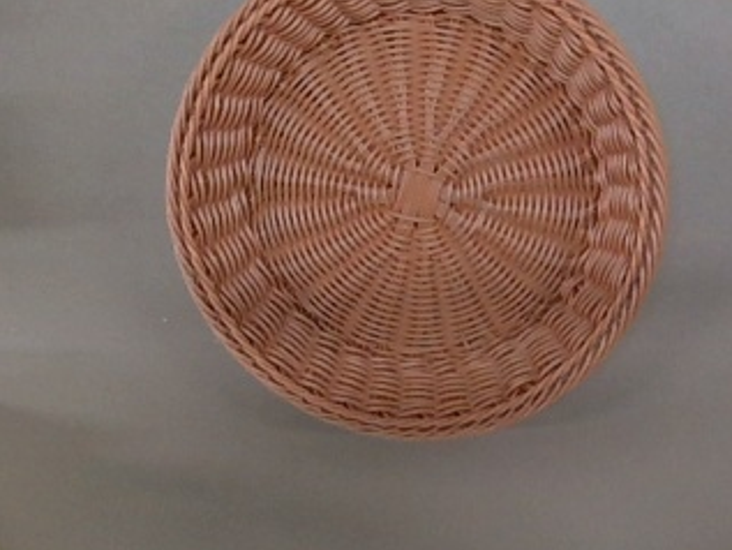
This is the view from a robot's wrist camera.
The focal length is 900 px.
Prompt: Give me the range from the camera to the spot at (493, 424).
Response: 54.9 cm.

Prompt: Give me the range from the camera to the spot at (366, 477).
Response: 62.4 cm.

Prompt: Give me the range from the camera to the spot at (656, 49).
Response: 54.1 cm.

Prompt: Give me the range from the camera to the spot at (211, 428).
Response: 63.2 cm.

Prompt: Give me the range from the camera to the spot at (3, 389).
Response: 64.7 cm.

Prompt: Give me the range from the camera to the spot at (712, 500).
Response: 59.3 cm.

